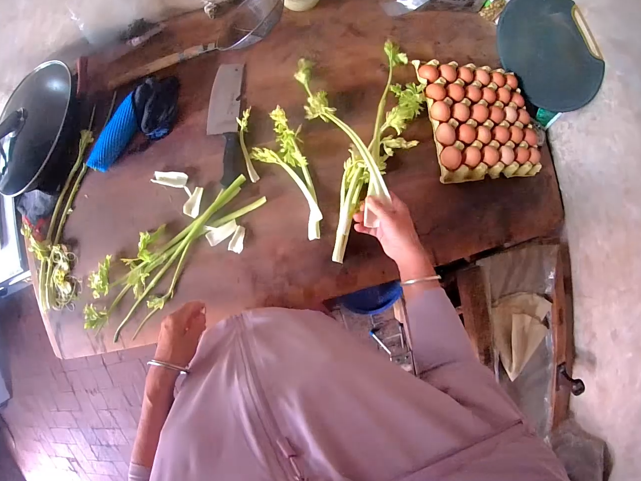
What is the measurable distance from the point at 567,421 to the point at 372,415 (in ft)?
3.50

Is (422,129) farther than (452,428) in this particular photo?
Yes

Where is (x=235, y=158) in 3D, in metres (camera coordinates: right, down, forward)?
(-0.163, -0.157, 0.557)

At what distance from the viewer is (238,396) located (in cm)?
26.0

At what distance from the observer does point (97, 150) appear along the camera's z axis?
0.48m

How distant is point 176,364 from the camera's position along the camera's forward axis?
347 mm

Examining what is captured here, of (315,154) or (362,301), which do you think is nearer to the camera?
(315,154)

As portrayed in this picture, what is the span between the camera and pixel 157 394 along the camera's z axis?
30.6cm

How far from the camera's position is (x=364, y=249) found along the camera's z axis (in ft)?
1.93

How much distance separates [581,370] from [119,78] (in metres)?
1.54

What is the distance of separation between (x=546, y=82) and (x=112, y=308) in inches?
45.80

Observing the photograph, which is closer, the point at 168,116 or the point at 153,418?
the point at 153,418

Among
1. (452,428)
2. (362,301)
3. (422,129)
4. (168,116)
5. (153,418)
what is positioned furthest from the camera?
(362,301)

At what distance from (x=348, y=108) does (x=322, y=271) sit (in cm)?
33.2

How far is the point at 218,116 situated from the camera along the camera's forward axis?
0.56 meters

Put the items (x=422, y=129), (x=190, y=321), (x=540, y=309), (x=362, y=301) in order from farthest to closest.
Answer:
1. (x=362, y=301)
2. (x=540, y=309)
3. (x=422, y=129)
4. (x=190, y=321)

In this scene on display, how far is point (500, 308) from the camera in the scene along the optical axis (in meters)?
0.64

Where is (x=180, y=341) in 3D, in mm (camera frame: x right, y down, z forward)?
(-190, 133, 366)

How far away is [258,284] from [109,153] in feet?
1.37

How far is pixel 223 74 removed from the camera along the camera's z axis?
0.56 m

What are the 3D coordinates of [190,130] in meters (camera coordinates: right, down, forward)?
(-0.263, -0.223, 0.553)

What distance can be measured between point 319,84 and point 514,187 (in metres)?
0.52

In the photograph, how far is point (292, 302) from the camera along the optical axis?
574mm
